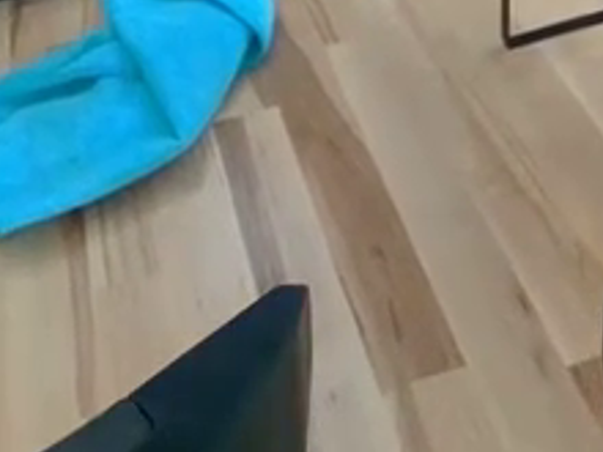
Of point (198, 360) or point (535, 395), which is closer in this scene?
point (198, 360)

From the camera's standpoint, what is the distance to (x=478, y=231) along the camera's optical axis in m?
0.493

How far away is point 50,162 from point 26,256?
62mm

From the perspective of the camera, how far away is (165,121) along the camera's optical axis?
0.570m

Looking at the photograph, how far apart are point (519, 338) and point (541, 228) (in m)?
0.075

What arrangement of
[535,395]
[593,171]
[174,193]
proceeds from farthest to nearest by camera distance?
[174,193] → [593,171] → [535,395]

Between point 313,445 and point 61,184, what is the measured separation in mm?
234

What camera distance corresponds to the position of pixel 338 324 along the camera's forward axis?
469mm

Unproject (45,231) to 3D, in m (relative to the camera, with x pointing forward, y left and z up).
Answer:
(0.552, 0.153, -0.002)

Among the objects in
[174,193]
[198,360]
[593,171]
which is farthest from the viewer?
[174,193]

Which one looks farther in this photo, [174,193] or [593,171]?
[174,193]

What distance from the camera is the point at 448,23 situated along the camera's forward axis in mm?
629

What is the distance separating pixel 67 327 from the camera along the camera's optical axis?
49.9cm

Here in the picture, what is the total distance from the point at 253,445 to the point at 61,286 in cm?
46.1

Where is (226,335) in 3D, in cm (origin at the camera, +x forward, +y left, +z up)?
(9.2, 0.7, -1.1)

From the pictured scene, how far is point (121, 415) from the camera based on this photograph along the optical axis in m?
0.075

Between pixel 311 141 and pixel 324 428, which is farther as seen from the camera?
pixel 311 141

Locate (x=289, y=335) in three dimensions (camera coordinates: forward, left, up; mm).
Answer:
(91, 1, -11)

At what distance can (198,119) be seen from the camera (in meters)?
0.576

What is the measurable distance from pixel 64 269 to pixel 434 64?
27.4 centimetres

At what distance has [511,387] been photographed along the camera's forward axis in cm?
42.6

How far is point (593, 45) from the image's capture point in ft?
1.924

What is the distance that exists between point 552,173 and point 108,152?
272 mm
